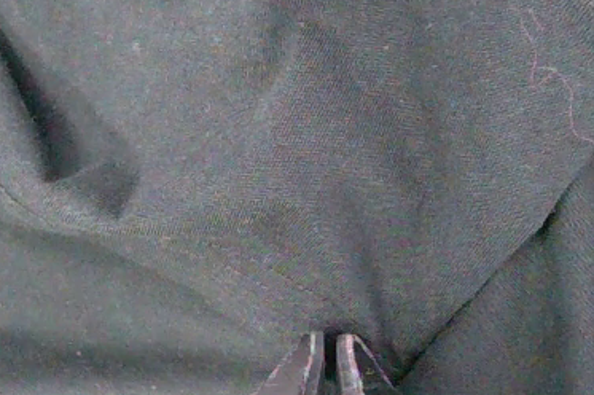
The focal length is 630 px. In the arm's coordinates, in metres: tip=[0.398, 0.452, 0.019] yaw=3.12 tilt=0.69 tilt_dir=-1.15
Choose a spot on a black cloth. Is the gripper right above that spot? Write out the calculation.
Black cloth: at (502, 131)
Spot straight below the gripper: (330, 348)
Gap right in the image ~ 0.036 m
Gap up in the image ~ 0.051 m
Image right, in the arm's axes = (cos(yaw), sin(yaw)) = (cos(3.12), sin(3.12)) = (-1.000, 0.022)
Image up, in the arm's axes = (-sin(yaw), cos(yaw)) = (-0.022, -1.000)
Move = gap right * image right + gap up * image up = 0.036 * (-1.000, 0.022) + 0.051 * (-0.022, -1.000) = (-0.037, -0.050) m
Goal = tip + move = (0.398, 0.452) + (-0.037, -0.050) = (0.361, 0.402) m
Distance to move = sqrt((-0.037)**2 + (-0.050)**2) = 0.062 m
Lined up (within 0.02 m)? 0.062 >= 0.02, so no
